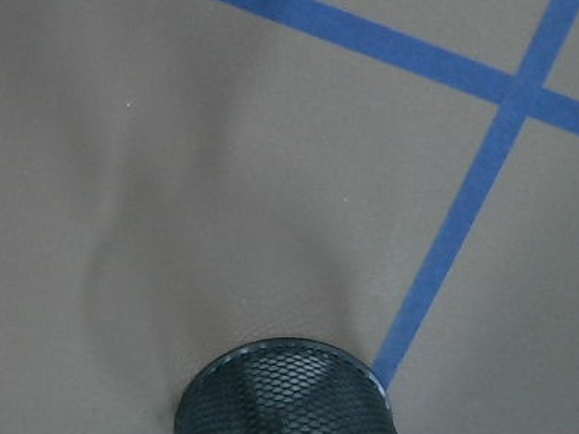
How long would a straight line from point (273, 177) to point (557, 430) be?
a) 6.0 inches
b) 3.9 inches
a

Checking: how far is point (509, 381) from my camera right now?
a) 19.6 inches
b) 36.4 inches
c) 10.5 inches
c

What distance is point (107, 335) from the camera at?
a) 9.5 inches
b) 17.6 inches
c) 5.1 inches
a

Give the depth of point (538, 352) relative to the camera.
a) 20.7 inches
b) 10.4 inches
c) 41.2 inches
d) 5.2 inches
b

